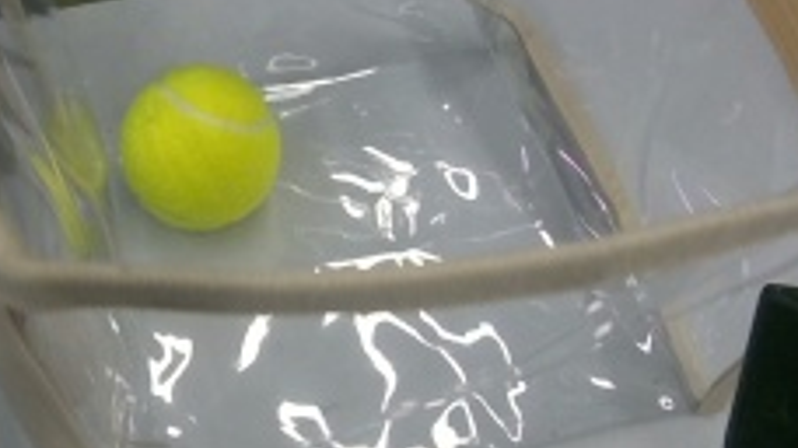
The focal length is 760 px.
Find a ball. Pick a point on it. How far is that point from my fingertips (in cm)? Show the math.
Where the fingertips would meet: pixel (356, 372), depth ~ 11.2 cm
Ball: pixel (201, 148), depth ~ 30.6 cm
Ahead = object depth - fingertip depth = 30.6 - 11.2 = 19.4 cm
Right of the fingertips ~ -4.7 cm
Down from the fingertips ~ -7.9 cm
Total distance = sqrt(ahead**2 + right**2 + down**2) = sqrt(19.4**2 + (-4.7)**2 + (-7.9)**2) = 21.5 cm
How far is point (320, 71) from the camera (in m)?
0.383
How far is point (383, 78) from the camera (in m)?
0.381
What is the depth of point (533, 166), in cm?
36.0
